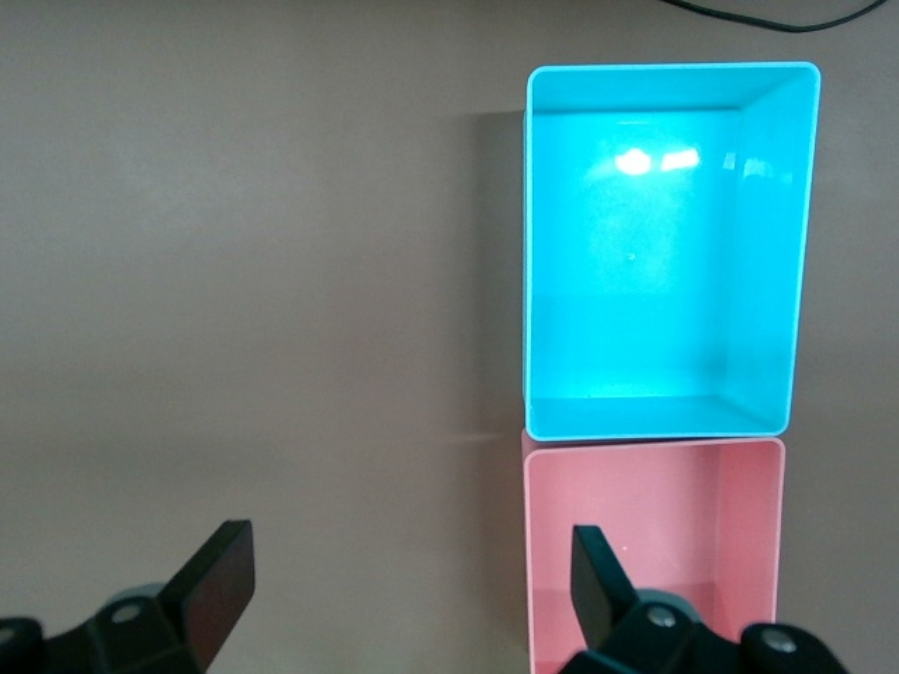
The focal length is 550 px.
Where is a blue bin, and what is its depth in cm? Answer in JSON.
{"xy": [669, 172], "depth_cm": 55.2}
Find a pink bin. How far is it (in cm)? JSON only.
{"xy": [688, 511], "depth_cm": 60.8}
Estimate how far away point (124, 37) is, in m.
0.535
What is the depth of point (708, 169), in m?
0.552
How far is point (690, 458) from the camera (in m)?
0.599
